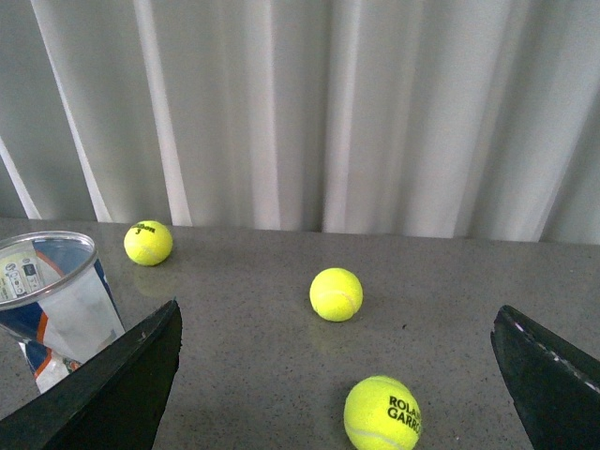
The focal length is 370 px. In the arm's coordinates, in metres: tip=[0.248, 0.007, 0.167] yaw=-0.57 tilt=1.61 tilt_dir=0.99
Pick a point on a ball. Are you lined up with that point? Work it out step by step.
Ball: pixel (382, 412)
Where the gripper would land, going straight down: below the image
Offset right in the image ≈ 0.056 m
Offset up in the image ≈ 0.122 m
Image right, in the arm's axes = (cos(yaw), sin(yaw)) = (cos(-0.57), sin(-0.57)) = (0.842, -0.540)
Image up, in the arm's axes = (-sin(yaw), cos(yaw)) = (0.540, 0.842)
Move = offset right × image right + offset up × image up = 0.056 × (0.842, -0.540) + 0.122 × (0.540, 0.842) = (0.113, 0.072) m
Target = tip + move = (0.248, 0.007) + (0.113, 0.072) = (0.361, 0.079) m
Distance to move = √(0.113² + 0.072²) = 0.134 m
Lined up (within 0.02 m)? 0.134 ≥ 0.02, so no
